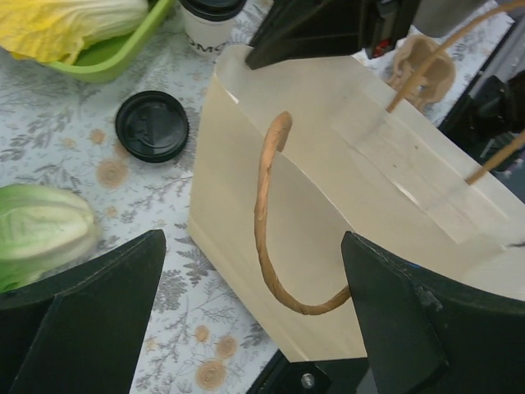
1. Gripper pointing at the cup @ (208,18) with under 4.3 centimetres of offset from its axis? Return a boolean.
False
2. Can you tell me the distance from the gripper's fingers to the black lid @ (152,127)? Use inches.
12.9 inches
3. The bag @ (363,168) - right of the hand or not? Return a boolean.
True
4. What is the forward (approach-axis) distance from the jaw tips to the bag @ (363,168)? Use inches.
4.9 inches
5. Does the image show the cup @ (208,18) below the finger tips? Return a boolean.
False
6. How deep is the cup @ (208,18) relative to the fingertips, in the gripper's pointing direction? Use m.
0.327 metres
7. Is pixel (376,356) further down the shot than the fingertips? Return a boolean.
True
